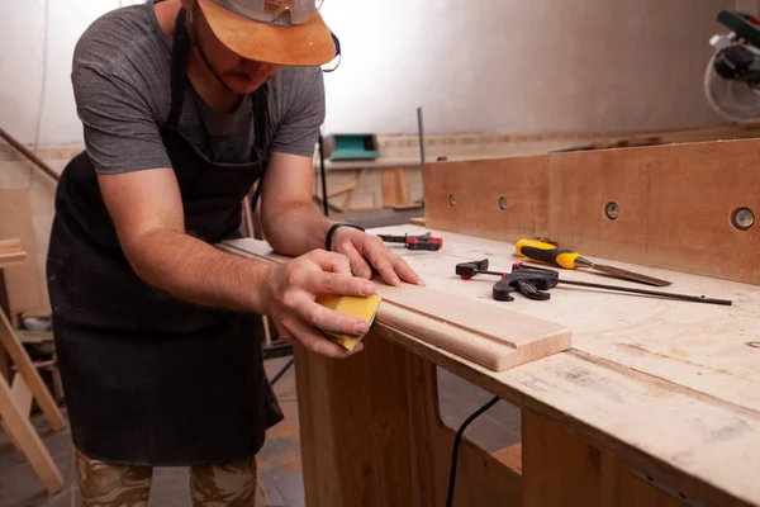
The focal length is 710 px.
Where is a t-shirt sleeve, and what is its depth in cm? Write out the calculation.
Location: (117, 122)
Edges: (82, 65), (145, 167)
Size in pixels = √((145 − 82)² + (167 − 65)²) = 120 px
True size ≈ 23.3 cm
Distance = focal length × true size ÷ size in pixels = 710 × 23.3 ÷ 120 = 137.9 cm
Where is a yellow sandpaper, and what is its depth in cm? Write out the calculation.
Location: (352, 311)
Edges: (331, 339), (373, 294)
Size in pixels = √((373 − 331)² + (339 − 294)²) = 62 px
True size ≈ 8.9 cm
Distance = focal length × true size ÷ size in pixels = 710 × 8.9 ÷ 62 = 101.9 cm
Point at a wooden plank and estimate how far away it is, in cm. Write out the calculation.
Location: (451, 321)
Edges: (221, 245), (565, 349)
Size in pixels = √((565 − 221)² + (349 − 245)²) = 359 px
True size ≈ 48.6 cm
Distance = focal length × true size ÷ size in pixels = 710 × 48.6 ÷ 359 = 96.1 cm
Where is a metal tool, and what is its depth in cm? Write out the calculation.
Location: (550, 279)
Edges: (456, 271), (730, 302)
Size in pixels = √((730 − 456)² + (302 − 271)²) = 276 px
True size ≈ 45.3 cm
Distance = focal length × true size ÷ size in pixels = 710 × 45.3 ÷ 276 = 116.5 cm
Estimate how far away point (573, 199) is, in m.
1.40
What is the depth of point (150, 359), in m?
1.66
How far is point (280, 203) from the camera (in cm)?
170.5
